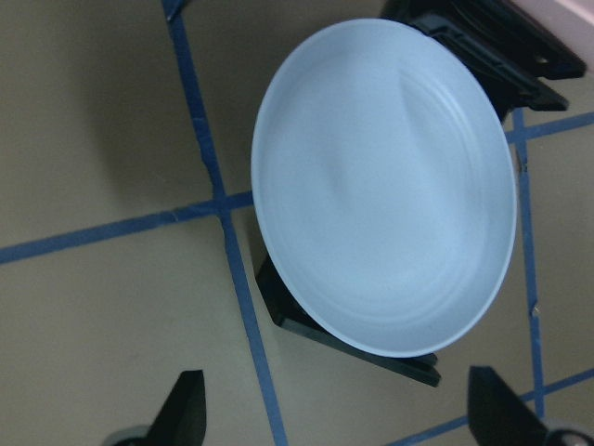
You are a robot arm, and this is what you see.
**Tell me how far it is between the spot at pixel x=377, y=206 and the spot at pixel x=557, y=188. (in cm) Answer in a sentence.**
The vector from the spot at pixel x=377, y=206 to the spot at pixel x=557, y=188 has a length of 17.9 cm.

**Which would the camera see as farther away: the spot at pixel x=557, y=188 or the spot at pixel x=377, y=206? Answer in a sentence.**
As for the spot at pixel x=557, y=188 and the spot at pixel x=377, y=206, the farther away is the spot at pixel x=557, y=188.

**distance camera the spot at pixel x=355, y=95
(in cm) Answer in a sentence.**
The spot at pixel x=355, y=95 is at a depth of 27.8 cm.

**Please report the distance between the lens and the spot at pixel x=160, y=387. (in cm) Answer in a sentence.**
The spot at pixel x=160, y=387 has a depth from the camera of 31.2 cm.

**What's the depth of the spot at pixel x=449, y=217 in this frame (cm)? Answer in a sentence.**
The distance between the lens and the spot at pixel x=449, y=217 is 30.9 cm.

**Check: the spot at pixel x=395, y=121 nearer than 20 cm to camera?**
No.

**How far into the scene is the spot at pixel x=375, y=235, counting from the camera (cm)? Answer in a sentence.**
Seen from the camera, the spot at pixel x=375, y=235 lies at a depth of 29.9 cm.

**Can you measure the spot at pixel x=395, y=121 to the spot at pixel x=355, y=95 (cm)? Answer in a sentence.**
In the real scene, the spot at pixel x=395, y=121 and the spot at pixel x=355, y=95 are separated by 3.4 cm, point to point.

